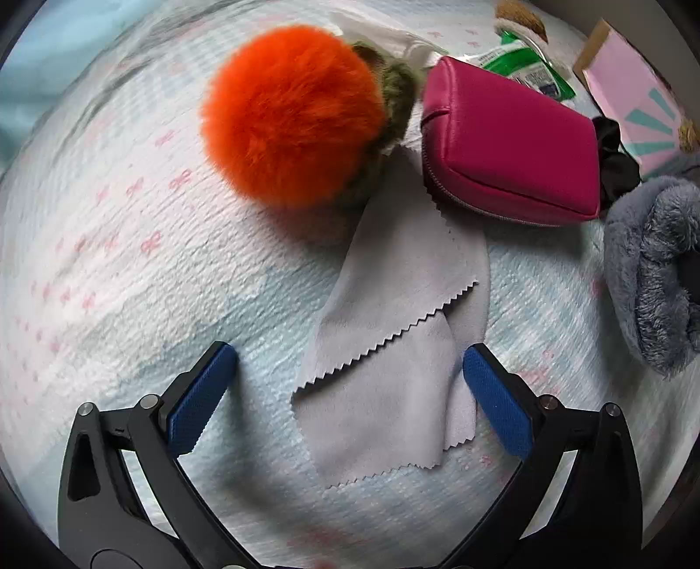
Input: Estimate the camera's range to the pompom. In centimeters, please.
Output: 6.9 cm
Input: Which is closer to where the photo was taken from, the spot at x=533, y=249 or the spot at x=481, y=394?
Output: The spot at x=481, y=394
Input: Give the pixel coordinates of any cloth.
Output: x=393, y=350
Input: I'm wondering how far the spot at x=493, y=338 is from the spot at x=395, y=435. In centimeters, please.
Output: 6.1 cm
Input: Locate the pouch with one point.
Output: x=512, y=145
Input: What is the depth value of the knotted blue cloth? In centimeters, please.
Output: Can't see any knotted blue cloth
